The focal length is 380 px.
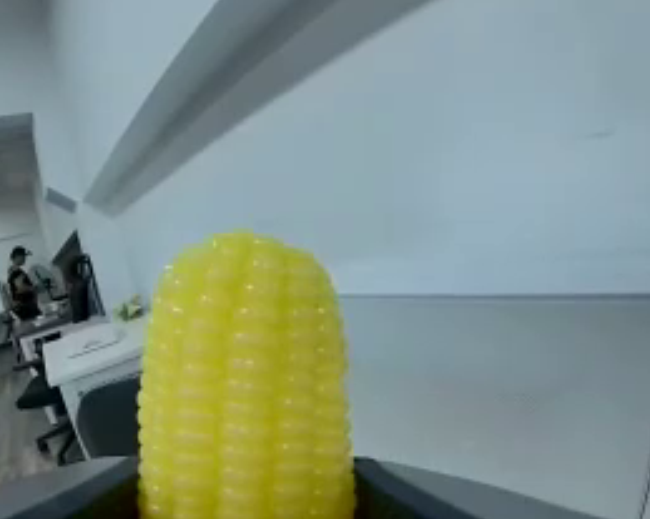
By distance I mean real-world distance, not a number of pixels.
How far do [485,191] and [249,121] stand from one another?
0.586 m

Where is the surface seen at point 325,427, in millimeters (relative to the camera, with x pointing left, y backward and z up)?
(-1, -77, -36)

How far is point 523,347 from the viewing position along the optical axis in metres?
0.215

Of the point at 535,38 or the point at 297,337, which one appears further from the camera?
the point at 535,38

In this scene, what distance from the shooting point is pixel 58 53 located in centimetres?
173.1

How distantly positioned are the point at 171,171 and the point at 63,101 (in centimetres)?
134.7

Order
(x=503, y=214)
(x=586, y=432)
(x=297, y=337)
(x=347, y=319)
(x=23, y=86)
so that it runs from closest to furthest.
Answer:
(x=297, y=337) < (x=586, y=432) < (x=347, y=319) < (x=503, y=214) < (x=23, y=86)

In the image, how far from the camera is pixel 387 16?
55.5cm

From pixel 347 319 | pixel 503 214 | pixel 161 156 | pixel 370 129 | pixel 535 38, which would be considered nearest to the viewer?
pixel 347 319

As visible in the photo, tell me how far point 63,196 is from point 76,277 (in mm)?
523

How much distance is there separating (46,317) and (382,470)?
371.9cm

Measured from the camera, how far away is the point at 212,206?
1.132 m

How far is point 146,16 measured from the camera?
31.97 inches

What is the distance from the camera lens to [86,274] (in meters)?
2.073

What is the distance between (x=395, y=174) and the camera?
635mm

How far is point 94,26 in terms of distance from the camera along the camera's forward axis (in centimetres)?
115.2

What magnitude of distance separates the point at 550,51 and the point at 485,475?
468 mm

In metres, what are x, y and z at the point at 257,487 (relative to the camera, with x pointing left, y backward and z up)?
(0.012, -0.066, -0.045)

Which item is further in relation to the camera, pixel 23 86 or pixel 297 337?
pixel 23 86

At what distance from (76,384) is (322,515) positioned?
50.18 inches

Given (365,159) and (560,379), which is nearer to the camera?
(560,379)

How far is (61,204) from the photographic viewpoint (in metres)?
2.157

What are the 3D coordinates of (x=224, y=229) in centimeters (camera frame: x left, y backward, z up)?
(30.0, -111.0, 9.4)
